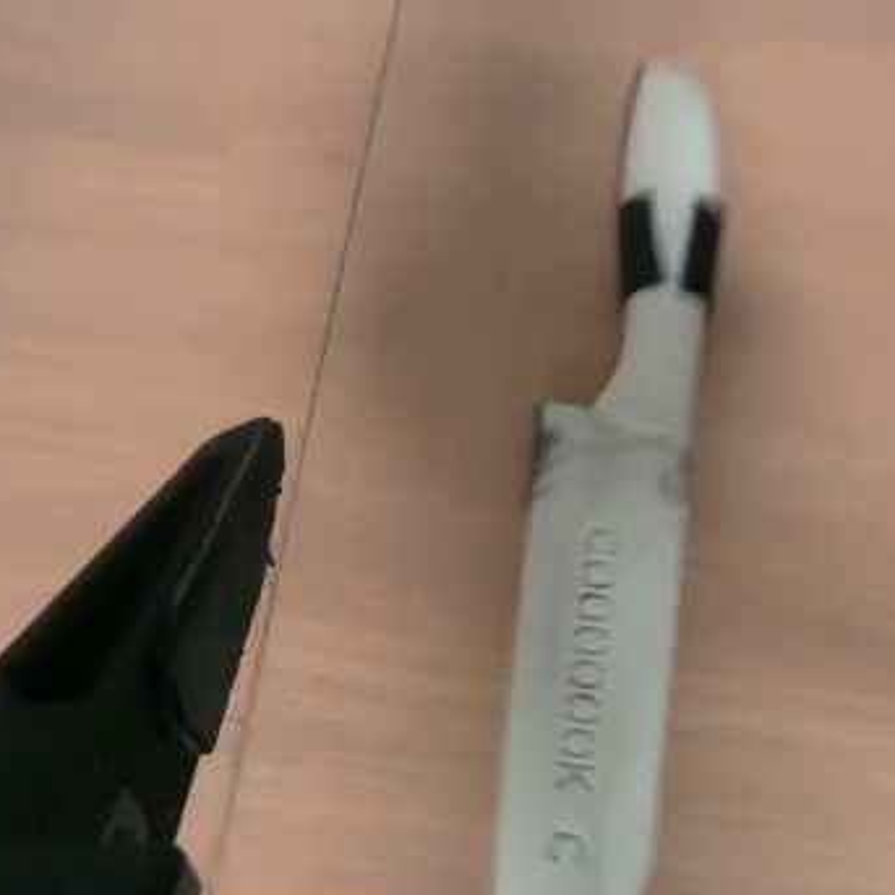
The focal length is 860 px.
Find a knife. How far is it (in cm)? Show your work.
Position in the image: (617, 651)
Edge pixels: (533, 486), (686, 502)
Span in pixels = sqrt((686 - 533)^2 + (502 - 486)^2) = 154 px
Actual span ≈ 4.6 cm
Distance = focal length * actual span / span in pixels = 860 * 4.6 / 154 = 25.7 cm
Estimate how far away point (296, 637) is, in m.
0.25
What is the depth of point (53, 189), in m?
0.30
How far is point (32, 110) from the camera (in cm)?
30.8
